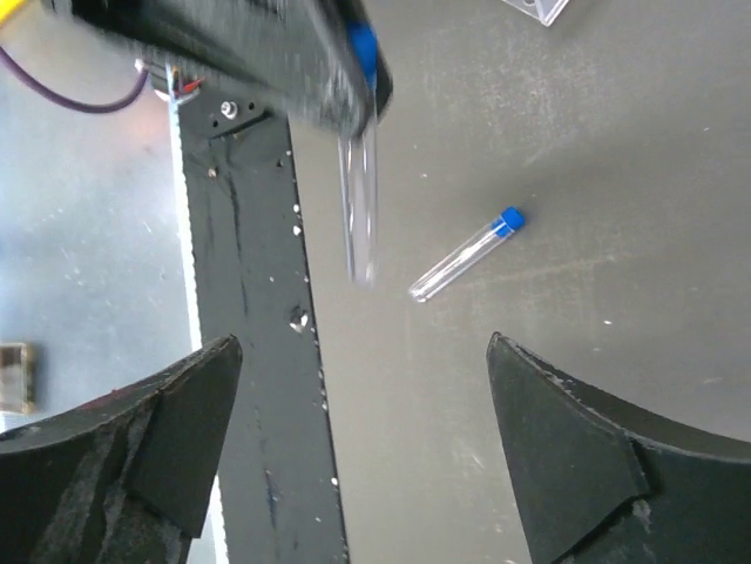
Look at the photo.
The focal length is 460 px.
Need the left-right offset of the test tube at (x=509, y=222) wrt the fingertips.
A: 3.2 inches right B: 3.2 inches left
A
How far do the arm's fingertips sit from the blue cap at (x=364, y=40)?
A: 3.6 inches B: 1.7 inches
A
In this picture, how far from the camera is the test tube at (x=509, y=222)?
A: 7.4 inches B: 10.5 inches
B
